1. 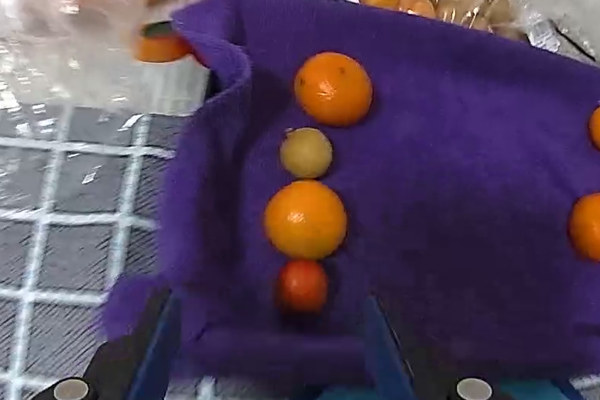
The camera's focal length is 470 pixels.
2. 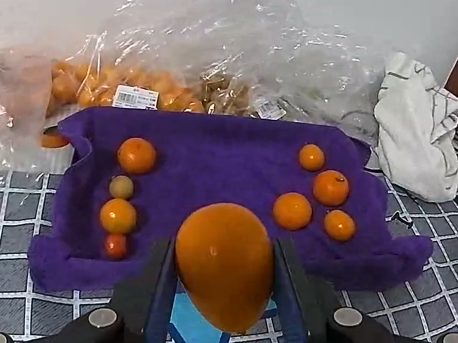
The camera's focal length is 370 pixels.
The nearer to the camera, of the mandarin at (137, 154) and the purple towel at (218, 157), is the mandarin.
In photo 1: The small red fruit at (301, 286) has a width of 21 millimetres.
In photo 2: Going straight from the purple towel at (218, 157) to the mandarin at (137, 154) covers 103 millimetres.
